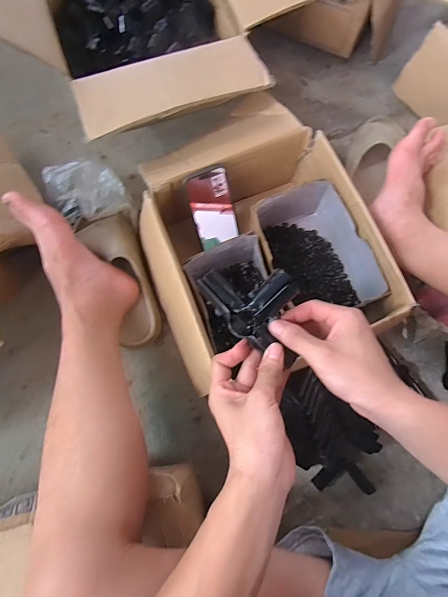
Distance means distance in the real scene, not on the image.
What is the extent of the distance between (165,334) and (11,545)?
327mm

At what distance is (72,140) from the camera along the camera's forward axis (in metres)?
0.69

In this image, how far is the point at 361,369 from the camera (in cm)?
31.4

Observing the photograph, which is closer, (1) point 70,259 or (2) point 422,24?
(1) point 70,259

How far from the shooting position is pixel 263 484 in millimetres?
300

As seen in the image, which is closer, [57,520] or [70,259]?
[57,520]

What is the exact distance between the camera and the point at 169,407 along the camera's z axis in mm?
579

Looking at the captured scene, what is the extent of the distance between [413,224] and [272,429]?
40.2cm

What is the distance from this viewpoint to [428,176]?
0.62 meters

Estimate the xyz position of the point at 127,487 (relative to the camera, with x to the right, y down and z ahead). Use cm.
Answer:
(-10.5, 20.5, 38.8)

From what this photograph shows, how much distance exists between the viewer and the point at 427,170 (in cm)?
61.2

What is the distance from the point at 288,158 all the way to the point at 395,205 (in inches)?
7.62

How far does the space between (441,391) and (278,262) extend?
346 millimetres

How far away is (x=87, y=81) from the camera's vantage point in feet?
1.85

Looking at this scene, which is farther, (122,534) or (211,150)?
(211,150)

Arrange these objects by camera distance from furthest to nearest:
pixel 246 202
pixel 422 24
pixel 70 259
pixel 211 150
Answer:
pixel 422 24, pixel 246 202, pixel 211 150, pixel 70 259

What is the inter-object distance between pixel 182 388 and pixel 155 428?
0.243 feet

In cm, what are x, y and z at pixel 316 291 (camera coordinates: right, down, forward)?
(15.7, -1.2, 59.9)

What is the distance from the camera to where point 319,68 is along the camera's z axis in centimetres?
76.1

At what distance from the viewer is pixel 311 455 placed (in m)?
0.53

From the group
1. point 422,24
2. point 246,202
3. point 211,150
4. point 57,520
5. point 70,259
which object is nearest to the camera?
point 57,520

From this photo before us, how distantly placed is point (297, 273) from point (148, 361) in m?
0.29

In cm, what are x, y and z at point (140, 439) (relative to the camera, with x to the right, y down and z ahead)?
(-10.3, 17.4, 43.9)
